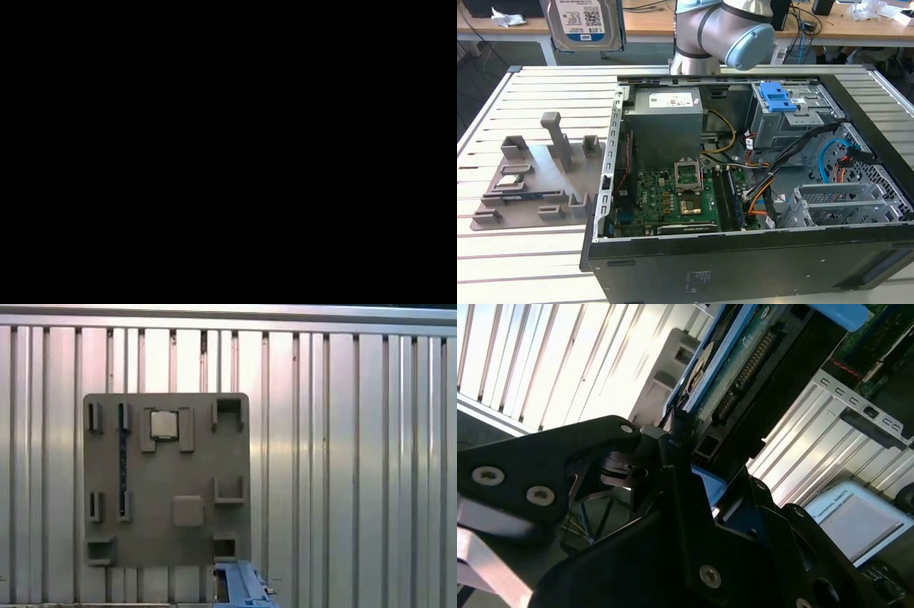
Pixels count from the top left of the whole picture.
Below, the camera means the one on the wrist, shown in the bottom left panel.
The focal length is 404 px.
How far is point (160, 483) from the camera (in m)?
0.505
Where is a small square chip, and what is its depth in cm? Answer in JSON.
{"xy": [165, 423], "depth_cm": 49.6}
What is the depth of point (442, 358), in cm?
53.4
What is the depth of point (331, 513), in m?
0.523
